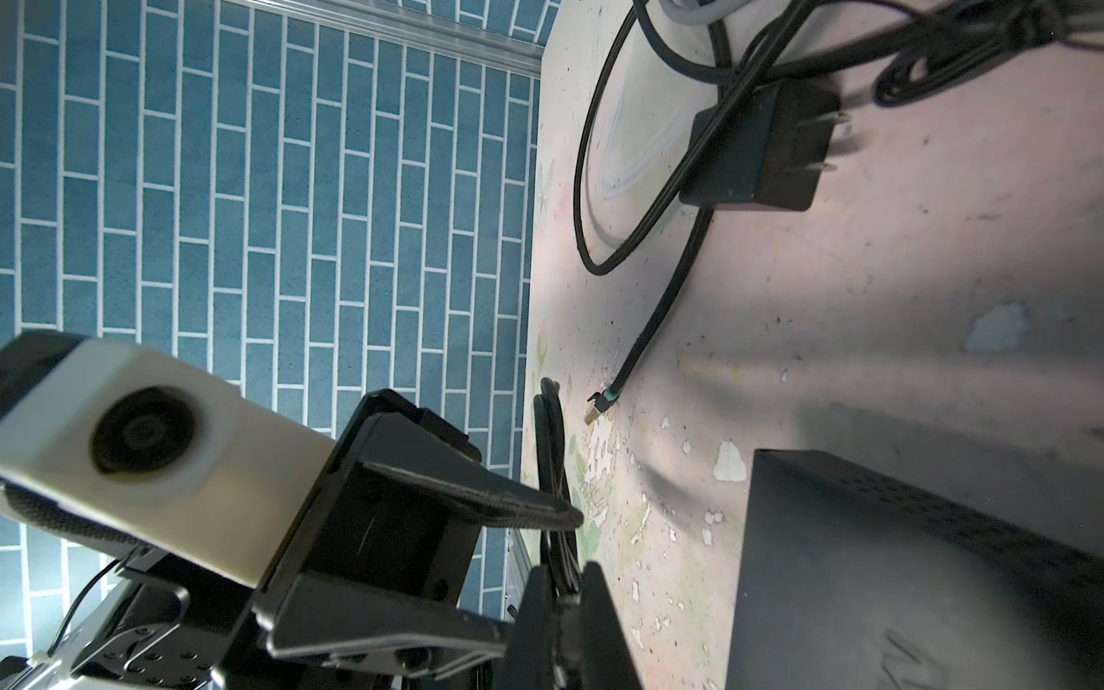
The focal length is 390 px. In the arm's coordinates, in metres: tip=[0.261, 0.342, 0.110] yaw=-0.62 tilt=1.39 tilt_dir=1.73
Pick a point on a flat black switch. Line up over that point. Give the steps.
Flat black switch: at (896, 567)
Going straight down, the gripper lands at: (787, 568)
Error right in the picture: about 0.030 m
Error up in the picture: about 0.004 m
Picture right, in the arm's axes = (cos(yaw), sin(yaw)) = (cos(-0.62), sin(-0.62)) = (0.814, -0.581)
Picture up, in the arm's axes = (-sin(yaw), cos(yaw)) = (0.581, 0.814)
Move = error right * picture right + error up * picture up = 0.030 * (0.814, -0.581) + 0.004 * (0.581, 0.814) = (0.027, -0.014) m
Target = tip + move = (0.261, 0.342) + (0.027, -0.014) = (0.288, 0.328) m
Distance to move = sqrt(0.027^2 + (-0.014)^2) = 0.030 m
Lined up before moving (within 0.02 m)? 0.030 >= 0.02, so no
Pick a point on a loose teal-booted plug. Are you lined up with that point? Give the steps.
Loose teal-booted plug: at (604, 403)
Going straight down, the gripper lands at: (787, 568)
Error right in the picture: about -0.161 m
Error up in the picture: about 0.078 m
Picture right, in the arm's axes = (cos(yaw), sin(yaw)) = (cos(-0.62), sin(-0.62)) = (0.814, -0.581)
Picture up, in the arm's axes = (-sin(yaw), cos(yaw)) = (0.581, 0.814)
Move = error right * picture right + error up * picture up = -0.161 * (0.814, -0.581) + 0.078 * (0.581, 0.814) = (-0.086, 0.157) m
Target = tip + move = (0.261, 0.342) + (-0.086, 0.157) = (0.175, 0.499) m
Distance to move = sqrt((-0.086)^2 + 0.157^2) = 0.179 m
Lined up (within 0.02 m)? 0.179 >= 0.02, so no
